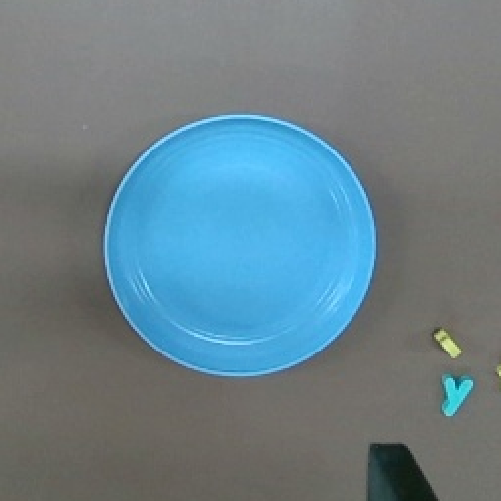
How wide is the blue plate from the gripper's point of view? Tell me briefly.
0.196 metres, roughly.
